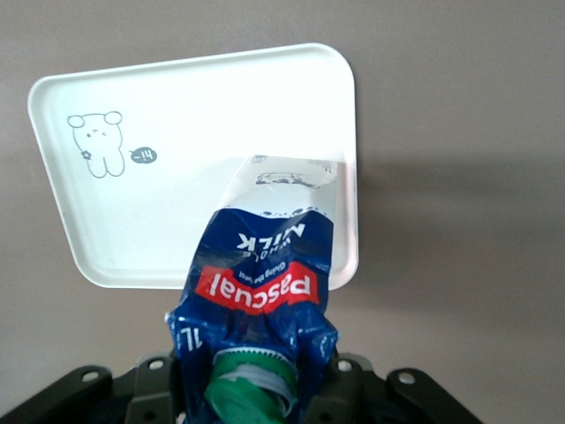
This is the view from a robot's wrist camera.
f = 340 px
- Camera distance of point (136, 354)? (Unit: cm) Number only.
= 41.4
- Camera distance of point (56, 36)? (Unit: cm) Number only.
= 30.7
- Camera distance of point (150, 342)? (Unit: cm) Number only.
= 40.4
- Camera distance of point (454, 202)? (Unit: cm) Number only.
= 29.8
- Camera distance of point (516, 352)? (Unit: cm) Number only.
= 33.4
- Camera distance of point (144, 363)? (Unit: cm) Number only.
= 11.7
